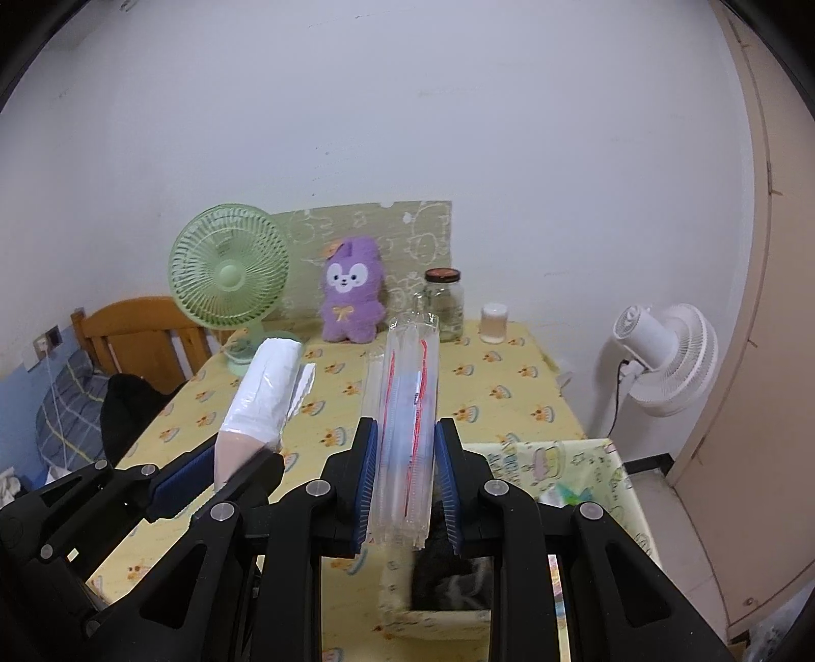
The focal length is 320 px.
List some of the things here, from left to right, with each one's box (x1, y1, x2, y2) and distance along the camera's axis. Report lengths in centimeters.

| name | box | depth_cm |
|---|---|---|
| green electric fan | [169, 204, 293, 375] | 41.5 |
| purple plush toy | [320, 236, 386, 343] | 62.5 |
| fabric storage box | [378, 439, 659, 640] | 25.4 |
| glass jar | [415, 267, 464, 342] | 60.1 |
| white cup | [479, 302, 508, 344] | 60.6 |

